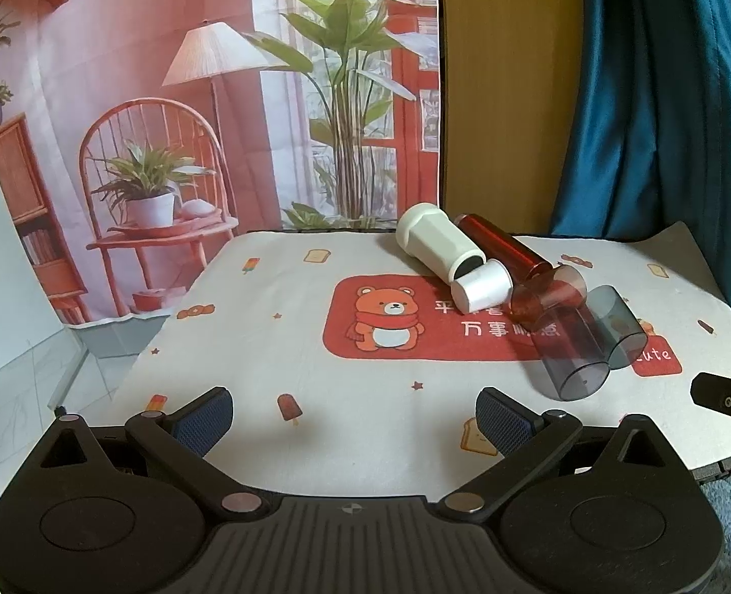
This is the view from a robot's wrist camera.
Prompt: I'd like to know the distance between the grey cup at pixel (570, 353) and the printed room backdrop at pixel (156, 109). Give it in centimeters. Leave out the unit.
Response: 89.2

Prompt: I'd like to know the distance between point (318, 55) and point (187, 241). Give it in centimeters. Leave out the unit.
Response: 54.9

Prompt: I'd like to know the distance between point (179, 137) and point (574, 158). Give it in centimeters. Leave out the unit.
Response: 82.0

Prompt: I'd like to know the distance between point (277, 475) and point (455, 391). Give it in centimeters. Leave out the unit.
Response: 20.7

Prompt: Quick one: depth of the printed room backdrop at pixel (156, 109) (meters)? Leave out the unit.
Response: 0.677

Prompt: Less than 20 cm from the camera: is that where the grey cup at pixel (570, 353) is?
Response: no

